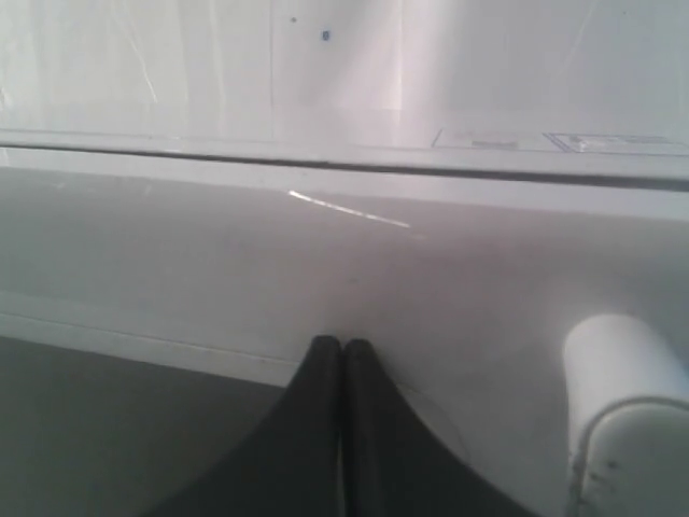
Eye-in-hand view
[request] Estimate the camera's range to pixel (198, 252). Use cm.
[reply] About 12.1 cm.
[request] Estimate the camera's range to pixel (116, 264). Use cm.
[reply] About 12.9 cm.
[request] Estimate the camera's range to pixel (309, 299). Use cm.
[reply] About 11.6 cm.
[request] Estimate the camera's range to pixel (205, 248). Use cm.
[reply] About 12.1 cm.
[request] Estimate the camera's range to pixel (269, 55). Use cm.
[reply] About 13.2 cm.
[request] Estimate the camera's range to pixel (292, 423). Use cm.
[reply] About 8.0 cm.
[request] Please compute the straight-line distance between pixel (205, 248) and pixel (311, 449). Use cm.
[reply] About 6.1 cm.
